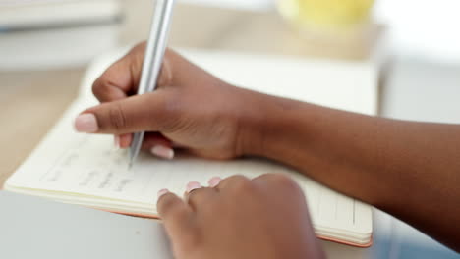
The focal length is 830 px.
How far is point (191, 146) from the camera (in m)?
0.57
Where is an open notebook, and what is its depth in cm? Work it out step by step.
Location: (141, 185)
Endpoints: (8, 180), (373, 112)
Span in pixels = √((373 − 8)² + (180 − 112)²) = 371 px
Actual span ≈ 25.0 cm
Depth = focal length × actual span / span in pixels = 830 × 25.0 / 371 = 55.9 cm
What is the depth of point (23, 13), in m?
0.69
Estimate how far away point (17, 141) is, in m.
0.60
